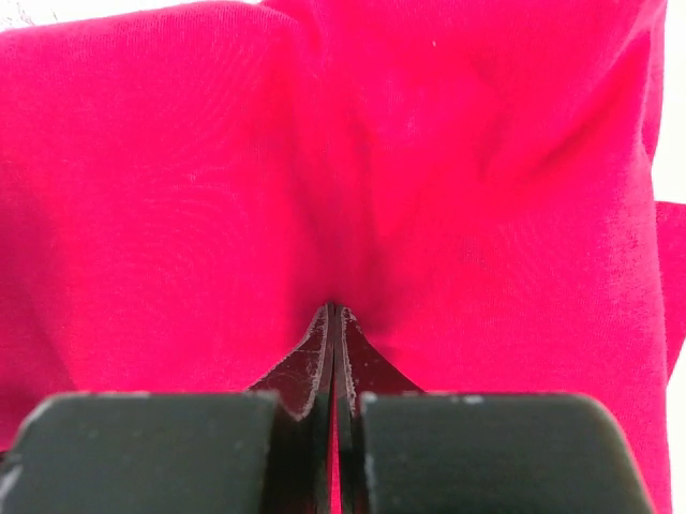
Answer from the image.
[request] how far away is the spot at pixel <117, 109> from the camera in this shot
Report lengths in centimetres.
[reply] Around 12 cm
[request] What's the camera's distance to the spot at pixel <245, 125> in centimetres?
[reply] Around 12 cm
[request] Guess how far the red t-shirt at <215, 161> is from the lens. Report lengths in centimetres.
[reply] Around 12 cm
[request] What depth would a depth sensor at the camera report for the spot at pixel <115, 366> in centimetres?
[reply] Around 14 cm
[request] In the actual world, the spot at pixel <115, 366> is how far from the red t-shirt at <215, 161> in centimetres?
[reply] Around 8 cm
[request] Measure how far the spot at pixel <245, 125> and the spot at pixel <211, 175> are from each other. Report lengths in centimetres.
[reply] Around 2 cm
